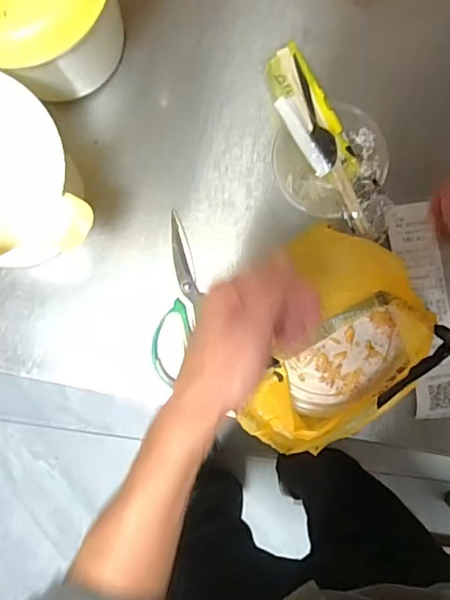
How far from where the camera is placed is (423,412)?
540 millimetres

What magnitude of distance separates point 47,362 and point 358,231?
356mm

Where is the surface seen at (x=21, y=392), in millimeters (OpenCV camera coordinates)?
(-478, 223, 1306)

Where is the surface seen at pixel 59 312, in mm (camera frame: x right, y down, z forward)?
(-174, 15, 586)

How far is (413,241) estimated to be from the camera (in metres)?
0.557

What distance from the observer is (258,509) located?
1.274 meters

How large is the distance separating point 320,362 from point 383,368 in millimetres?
63

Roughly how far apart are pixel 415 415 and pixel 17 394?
3.390 feet

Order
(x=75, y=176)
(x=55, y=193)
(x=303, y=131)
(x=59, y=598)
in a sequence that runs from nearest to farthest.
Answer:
(x=59, y=598)
(x=55, y=193)
(x=303, y=131)
(x=75, y=176)

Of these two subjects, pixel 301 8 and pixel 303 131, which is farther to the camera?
pixel 301 8

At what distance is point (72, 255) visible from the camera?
579 millimetres

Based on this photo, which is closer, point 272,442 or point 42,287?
point 272,442

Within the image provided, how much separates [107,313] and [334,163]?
0.290 metres

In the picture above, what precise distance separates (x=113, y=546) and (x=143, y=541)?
17mm

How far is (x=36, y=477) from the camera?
1.359 m

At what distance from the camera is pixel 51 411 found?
4.326ft

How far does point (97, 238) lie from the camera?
582 mm

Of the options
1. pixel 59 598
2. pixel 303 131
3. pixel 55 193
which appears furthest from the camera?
pixel 303 131

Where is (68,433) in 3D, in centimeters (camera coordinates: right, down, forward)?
(-38.5, 33.5, 135.0)

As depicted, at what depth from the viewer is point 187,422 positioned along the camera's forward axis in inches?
12.79

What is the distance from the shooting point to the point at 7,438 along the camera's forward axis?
132.7 centimetres

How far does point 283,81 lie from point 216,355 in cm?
33.1
